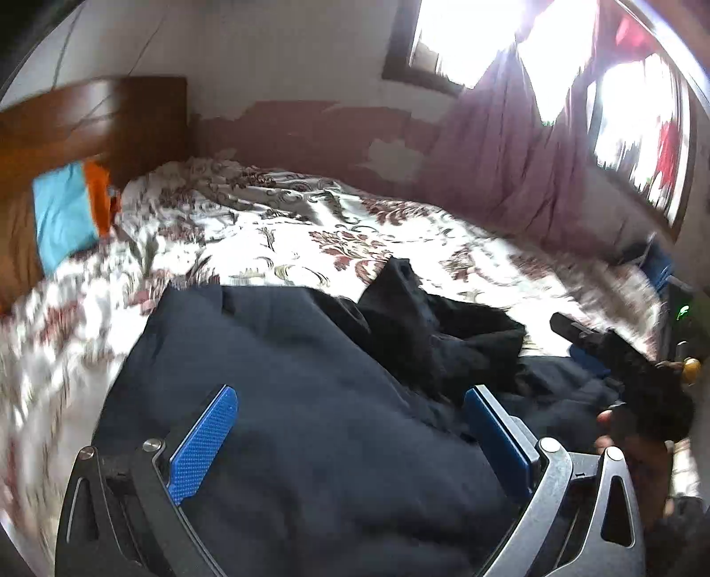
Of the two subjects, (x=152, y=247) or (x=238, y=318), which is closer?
(x=238, y=318)

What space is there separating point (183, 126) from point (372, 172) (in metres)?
0.875

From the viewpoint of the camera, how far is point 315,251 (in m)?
0.386

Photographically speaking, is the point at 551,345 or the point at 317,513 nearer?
the point at 317,513

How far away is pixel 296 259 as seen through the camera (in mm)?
362

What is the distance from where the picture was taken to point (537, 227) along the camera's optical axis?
835 mm

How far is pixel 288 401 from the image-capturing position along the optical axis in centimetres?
16.4

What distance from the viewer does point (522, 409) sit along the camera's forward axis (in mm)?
240

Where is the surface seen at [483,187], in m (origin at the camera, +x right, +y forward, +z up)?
(0.476, 0.827, 0.437)

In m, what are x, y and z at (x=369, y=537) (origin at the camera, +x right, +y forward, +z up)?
(0.011, 0.111, -0.124)

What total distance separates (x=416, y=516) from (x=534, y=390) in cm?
22.5

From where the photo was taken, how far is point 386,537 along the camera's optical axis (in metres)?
0.113

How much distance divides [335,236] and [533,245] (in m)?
0.762

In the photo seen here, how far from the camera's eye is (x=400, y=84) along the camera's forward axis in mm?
730

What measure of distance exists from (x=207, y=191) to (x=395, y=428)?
34.76 inches

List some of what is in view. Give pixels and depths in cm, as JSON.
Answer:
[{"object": "bed", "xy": [275, 240], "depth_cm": 39.3}, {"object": "black coat", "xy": [309, 421], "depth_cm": 15.7}]

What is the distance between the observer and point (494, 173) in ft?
2.569
